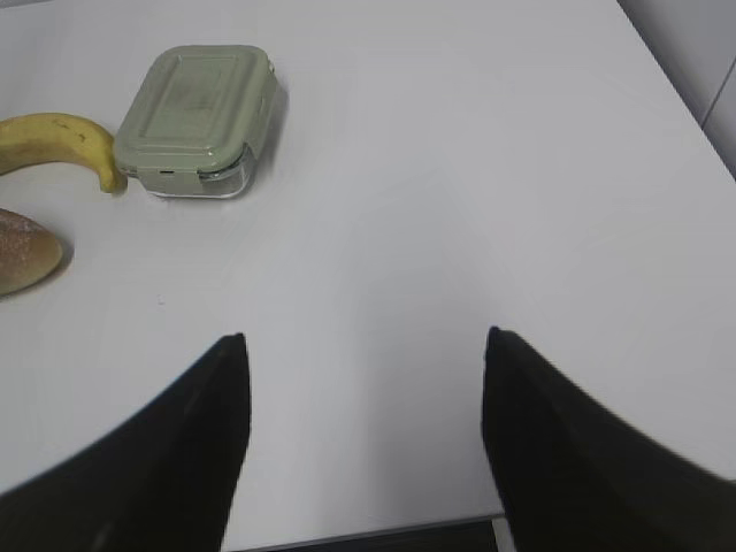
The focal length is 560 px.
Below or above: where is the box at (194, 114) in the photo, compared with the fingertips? above
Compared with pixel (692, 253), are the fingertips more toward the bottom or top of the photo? bottom
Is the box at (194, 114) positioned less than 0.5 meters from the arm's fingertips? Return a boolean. true
